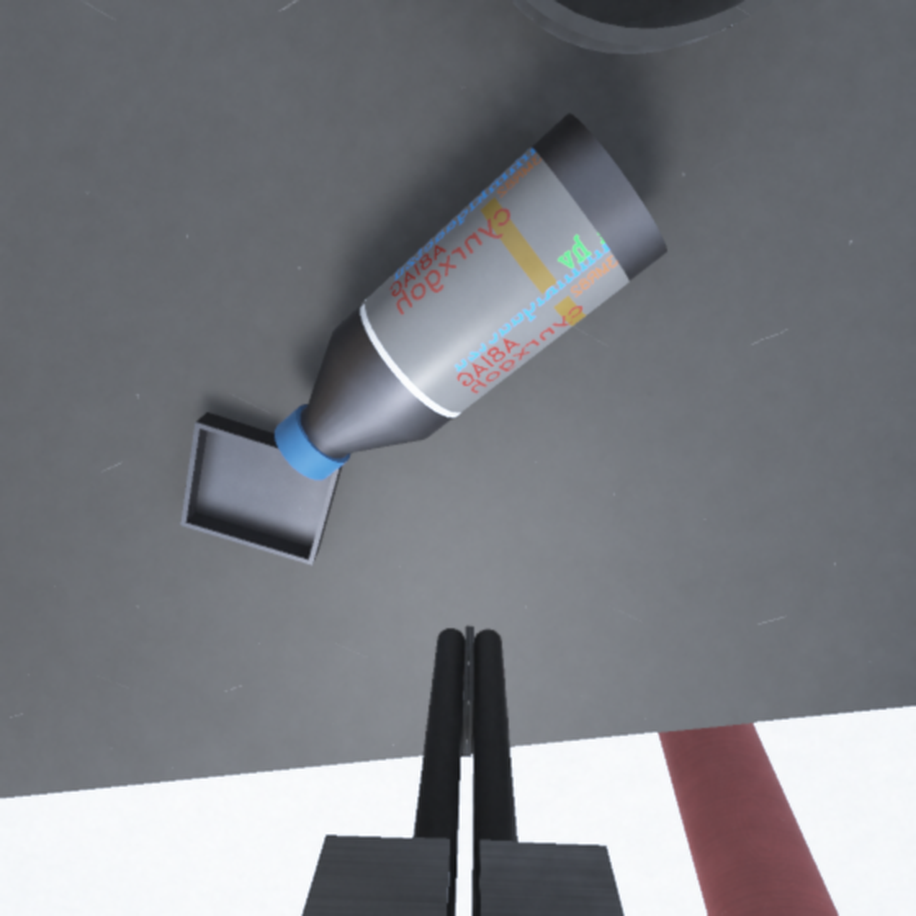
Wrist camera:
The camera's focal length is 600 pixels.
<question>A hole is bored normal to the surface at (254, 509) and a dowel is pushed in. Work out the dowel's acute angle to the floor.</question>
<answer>roughly 90°</answer>
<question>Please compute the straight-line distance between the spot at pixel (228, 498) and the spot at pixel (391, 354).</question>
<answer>roughly 0.14 m</answer>
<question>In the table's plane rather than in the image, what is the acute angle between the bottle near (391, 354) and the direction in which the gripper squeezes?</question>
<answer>roughly 41°</answer>
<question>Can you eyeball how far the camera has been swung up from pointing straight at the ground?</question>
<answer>roughly 27°</answer>
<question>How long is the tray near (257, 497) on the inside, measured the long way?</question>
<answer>roughly 0.06 m</answer>
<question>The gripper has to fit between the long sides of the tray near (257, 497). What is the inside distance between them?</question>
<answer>roughly 0.05 m</answer>
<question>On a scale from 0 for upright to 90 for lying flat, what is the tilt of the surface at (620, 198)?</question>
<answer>roughly 89°</answer>
